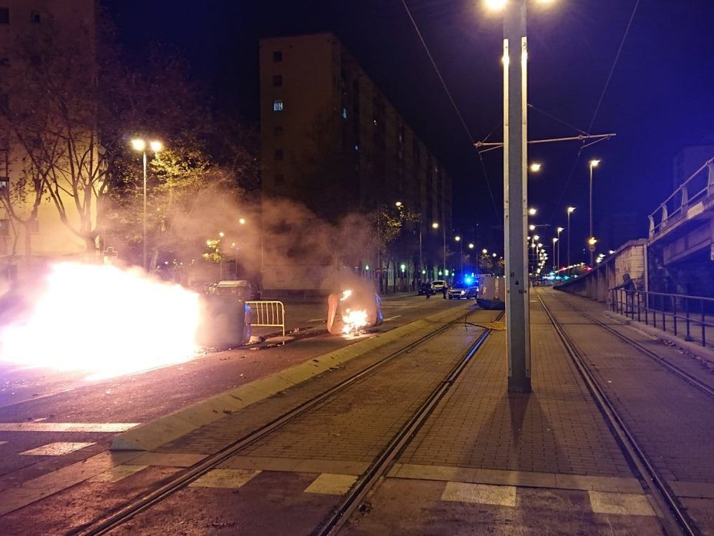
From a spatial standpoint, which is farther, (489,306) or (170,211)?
(489,306)

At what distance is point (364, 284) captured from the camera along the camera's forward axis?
79.9 feet

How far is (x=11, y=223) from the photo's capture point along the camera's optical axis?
104ft

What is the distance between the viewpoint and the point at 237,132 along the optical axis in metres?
32.4

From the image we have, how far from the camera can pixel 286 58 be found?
64156 millimetres

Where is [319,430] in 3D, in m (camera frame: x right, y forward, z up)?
(-0.44, 7.73, -1.92)

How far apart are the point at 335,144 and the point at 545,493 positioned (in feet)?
167

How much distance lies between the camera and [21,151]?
30.3 m

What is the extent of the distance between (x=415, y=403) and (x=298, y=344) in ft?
31.0

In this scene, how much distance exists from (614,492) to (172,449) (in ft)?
14.6

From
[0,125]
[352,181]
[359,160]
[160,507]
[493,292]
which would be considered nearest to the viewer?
[160,507]

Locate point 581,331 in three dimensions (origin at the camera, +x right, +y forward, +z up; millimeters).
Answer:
(7566, 21983, -2122)

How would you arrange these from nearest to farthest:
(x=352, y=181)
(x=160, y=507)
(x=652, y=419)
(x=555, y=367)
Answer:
(x=160, y=507) < (x=652, y=419) < (x=555, y=367) < (x=352, y=181)

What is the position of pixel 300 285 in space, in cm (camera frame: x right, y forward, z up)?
(-526, 6102, -160)

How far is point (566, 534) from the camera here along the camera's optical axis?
4.51 m

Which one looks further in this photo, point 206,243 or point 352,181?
point 352,181

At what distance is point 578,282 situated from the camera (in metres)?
65.5

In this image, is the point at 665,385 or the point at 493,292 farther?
the point at 493,292

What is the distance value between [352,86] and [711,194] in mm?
58287

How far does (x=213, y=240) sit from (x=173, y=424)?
1231 inches

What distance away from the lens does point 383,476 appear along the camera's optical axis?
5890 mm

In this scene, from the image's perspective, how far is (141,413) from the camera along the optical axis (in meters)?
9.28

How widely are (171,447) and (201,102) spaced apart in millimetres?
25856
